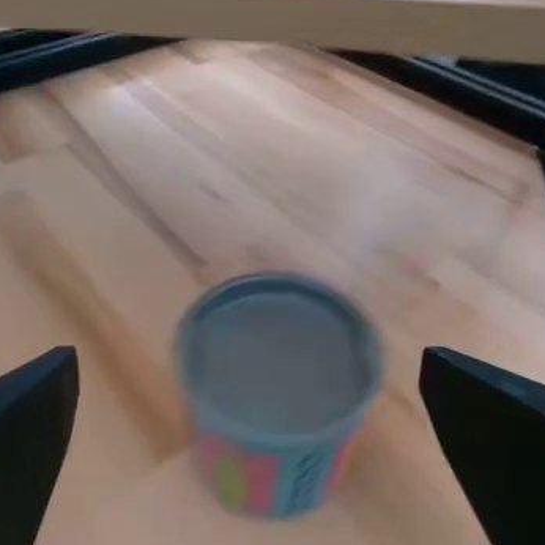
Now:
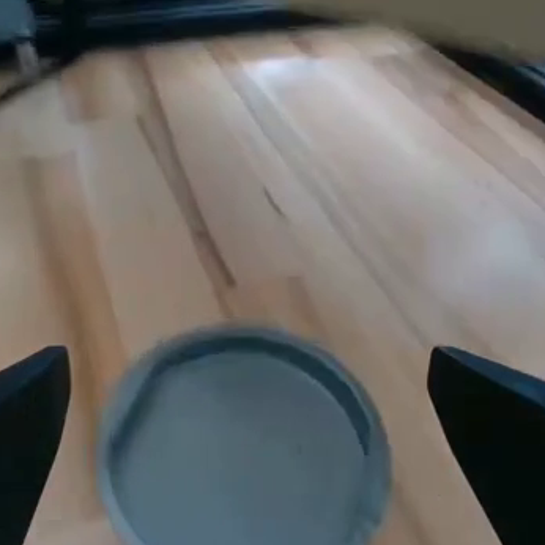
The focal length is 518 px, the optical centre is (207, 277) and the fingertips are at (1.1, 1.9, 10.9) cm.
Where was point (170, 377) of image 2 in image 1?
[207, 325]
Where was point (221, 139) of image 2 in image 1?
[147, 149]
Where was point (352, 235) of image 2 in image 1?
[282, 202]
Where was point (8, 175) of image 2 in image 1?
out of view
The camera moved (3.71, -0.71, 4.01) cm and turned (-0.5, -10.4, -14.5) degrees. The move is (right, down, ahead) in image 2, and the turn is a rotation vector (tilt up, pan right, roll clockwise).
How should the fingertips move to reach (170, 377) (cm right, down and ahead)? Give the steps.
In image 1: (207, 325)
Lens distortion: small
With the camera's turn undone = (207, 325) rotated by (0.5, 10.4, 14.5) degrees = (289, 332)
Shift in x = 289 - 170 = 119 px
Pixels from centre = 289 - 207 = 82 px
Depth = (focal length * move right - pixels from centre * move ahead) / shift = (518 * 3.71 - 82 * 4.01) / 119 = (1921.78 - 328.82) / 119 = 1592.96 / 119 = 13.4 cm
Right of the camera = (x - centre x) * depth / focal length = (170 - 207) * 13.4 / 518 = -1.0 cm
Down from the camera = (y - centre y) * depth / focal length = (377 - 277) * 13.4 / 518 = 2.6 cm
From the fingertips = (right, down, depth) - fingertips = (-1.0, 2.6, 13.4) - (1.1, 1.9, 10.9) = (-2.1, 0.7, 2.5) cm
Would the fingertips close on that exact spot? no
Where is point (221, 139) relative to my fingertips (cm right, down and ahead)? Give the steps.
In image 1: (147, 149)
Lens distortion: small
With the camera's turn undone = (147, 149) rotated by (0.5, 10.4, 14.5) degrees = (275, 145)
Shift in x = 275 - 221 = 54 px
Pixels from centre = 275 - 207 = 68 px
Depth = (focal length * move right - pixels from centre * move ahead) / shift = (518 * 3.71 - 68 * 4.01) / 54 = (1921.78 - 272.68) / 54 = 1649.1 / 54 = 30.5 cm
Right of the camera = (x - centre x) * depth / focal length = (221 - 207) * 30.5 / 518 = 0.8 cm
Down from the camera = (y - centre y) * depth / focal length = (139 - 277) * 30.5 / 518 = -8.1 cm
From the fingertips = (right, down, depth) - fingertips = (0.8, -8.1, 30.5) - (1.1, 1.9, 10.9) = (-0.3, -10.0, 19.6) cm
Would the fingertips close on that exact spot? no
